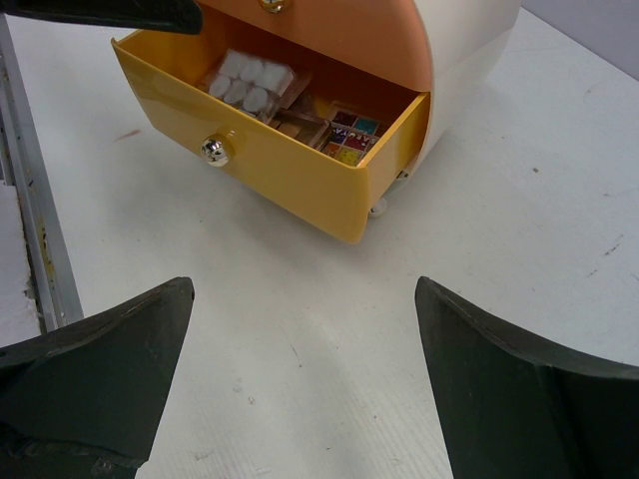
Would a 4 centimetres advance of the TCP along its approach vector fall short of the yellow drawer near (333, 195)? Reply YES or NO.
YES
Do you need to move left to be aligned with the round metal knob near (216, 155)? Reply YES or NO.
YES
Let me know the depth of the multicoloured palette. I need it in cm. Roughly is fine.
32
What's the distance to the round metal knob near (216, 155) from the camera position (cm)? Roughly is fine.
27
Is the multicoloured palette left or right of the gripper, and by how much (cm)? Roughly is fine.
right 3
